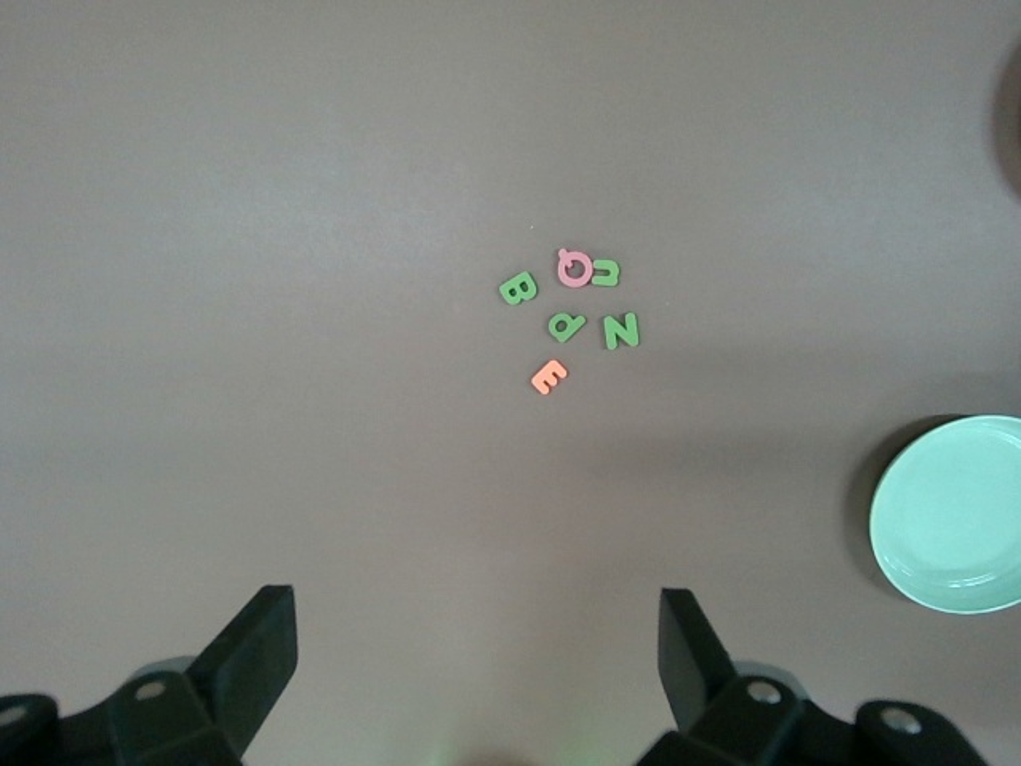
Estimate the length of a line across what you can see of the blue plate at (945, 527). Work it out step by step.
Physical size ≈ 18.4 cm
Edge pixels: (945, 425), (945, 610)
Size in the image = 610 − 425 = 185 px
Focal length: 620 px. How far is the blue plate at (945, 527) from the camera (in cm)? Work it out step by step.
Depth = focal length × physical size ÷ size in the image = 620 × 18.4 ÷ 185 = 61.7 cm
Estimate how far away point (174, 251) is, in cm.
59.6
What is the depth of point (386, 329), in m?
0.601
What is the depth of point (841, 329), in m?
0.582
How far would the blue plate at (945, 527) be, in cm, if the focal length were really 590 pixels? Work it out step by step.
Depth = focal length × physical size ÷ size in the image = 590 × 18.4 ÷ 185 = 58.7 cm
